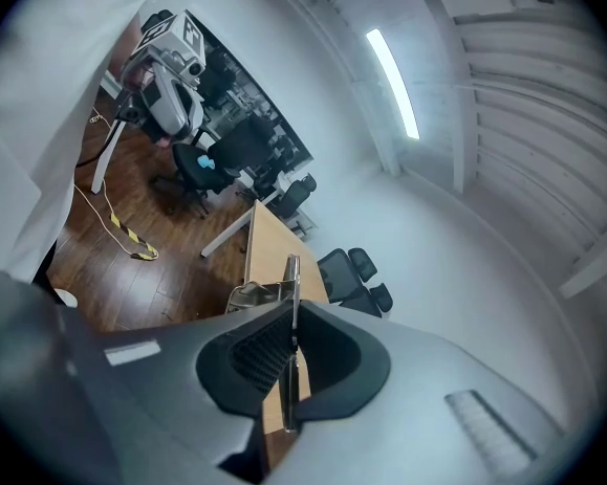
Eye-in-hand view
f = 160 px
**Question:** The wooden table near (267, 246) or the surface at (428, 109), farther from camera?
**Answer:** the surface at (428, 109)

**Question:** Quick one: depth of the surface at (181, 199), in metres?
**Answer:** 1.14 m

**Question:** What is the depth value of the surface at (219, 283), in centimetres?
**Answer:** 111 cm

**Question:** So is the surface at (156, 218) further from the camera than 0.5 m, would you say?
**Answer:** yes

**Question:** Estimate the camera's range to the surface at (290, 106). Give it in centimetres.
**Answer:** 178 cm

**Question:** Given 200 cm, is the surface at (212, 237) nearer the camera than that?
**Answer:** yes

